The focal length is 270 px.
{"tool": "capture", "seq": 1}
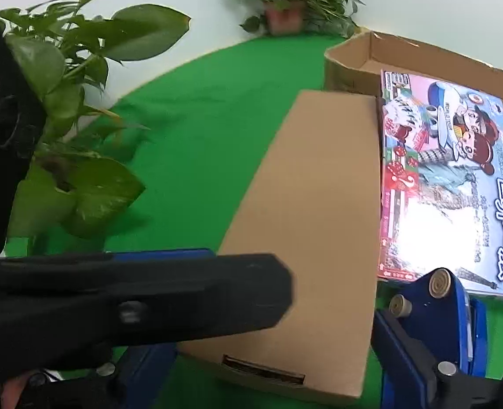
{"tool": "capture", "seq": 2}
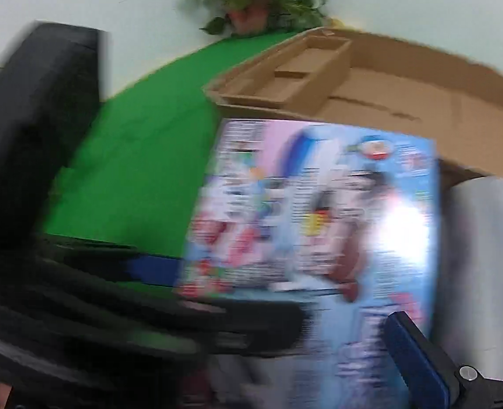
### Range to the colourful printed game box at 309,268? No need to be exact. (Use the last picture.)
11cm, roughly.

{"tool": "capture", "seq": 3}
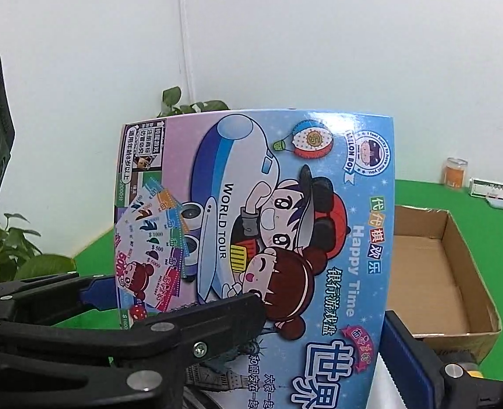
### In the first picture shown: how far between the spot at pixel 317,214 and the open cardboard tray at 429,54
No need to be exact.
Close to 56cm.

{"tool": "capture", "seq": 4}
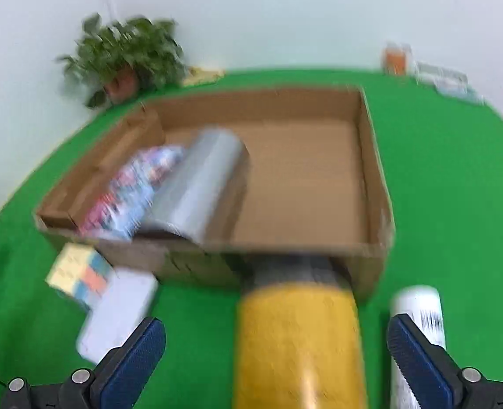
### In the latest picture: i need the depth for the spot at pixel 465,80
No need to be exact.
Roughly 55cm.

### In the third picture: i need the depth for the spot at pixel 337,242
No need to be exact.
Its depth is about 11cm.

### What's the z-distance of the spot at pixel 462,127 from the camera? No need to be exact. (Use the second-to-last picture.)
The depth is 73cm.

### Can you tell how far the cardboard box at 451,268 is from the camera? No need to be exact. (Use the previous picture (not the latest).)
I'd estimate 39cm.

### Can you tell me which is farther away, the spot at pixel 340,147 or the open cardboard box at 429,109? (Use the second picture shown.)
The open cardboard box at 429,109 sits farther back.

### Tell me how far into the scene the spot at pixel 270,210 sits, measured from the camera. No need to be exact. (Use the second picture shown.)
The spot at pixel 270,210 sits about 13cm away.

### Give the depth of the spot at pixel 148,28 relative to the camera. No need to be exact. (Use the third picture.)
83cm or so.

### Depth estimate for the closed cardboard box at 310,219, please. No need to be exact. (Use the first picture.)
Maybe 14cm.

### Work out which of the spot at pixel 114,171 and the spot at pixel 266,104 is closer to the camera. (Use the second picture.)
Pretty sure it's the spot at pixel 266,104.

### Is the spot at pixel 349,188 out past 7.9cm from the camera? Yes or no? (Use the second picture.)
Yes.

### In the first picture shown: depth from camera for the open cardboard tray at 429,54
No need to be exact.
It's about 43cm away.

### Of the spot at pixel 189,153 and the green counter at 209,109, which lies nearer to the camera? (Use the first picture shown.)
The closer one is the spot at pixel 189,153.

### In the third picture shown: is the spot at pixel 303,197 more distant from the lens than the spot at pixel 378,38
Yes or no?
No.

